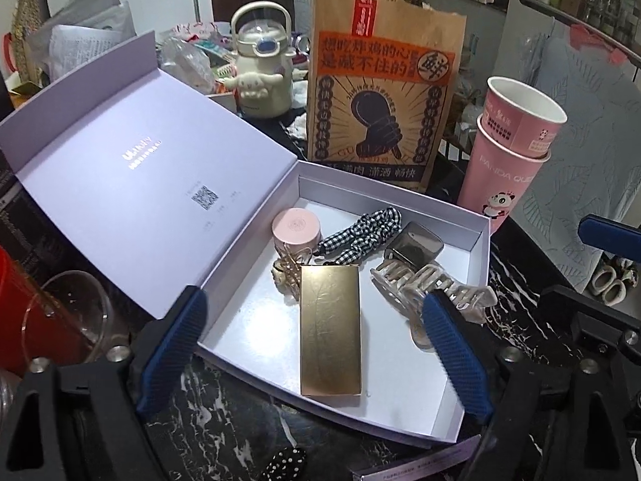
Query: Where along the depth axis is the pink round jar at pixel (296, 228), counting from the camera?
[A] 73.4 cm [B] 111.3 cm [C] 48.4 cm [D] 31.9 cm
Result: D
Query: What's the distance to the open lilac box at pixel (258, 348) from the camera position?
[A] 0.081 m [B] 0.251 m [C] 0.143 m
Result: B
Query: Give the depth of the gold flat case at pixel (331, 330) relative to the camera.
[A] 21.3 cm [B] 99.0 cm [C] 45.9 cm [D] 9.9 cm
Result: A
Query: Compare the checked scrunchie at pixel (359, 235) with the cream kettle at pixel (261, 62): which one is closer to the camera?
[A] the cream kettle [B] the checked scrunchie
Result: B
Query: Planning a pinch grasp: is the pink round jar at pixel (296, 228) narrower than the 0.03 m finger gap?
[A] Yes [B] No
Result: B
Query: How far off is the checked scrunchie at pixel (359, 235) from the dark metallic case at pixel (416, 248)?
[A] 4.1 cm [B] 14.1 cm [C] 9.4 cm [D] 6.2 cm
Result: D
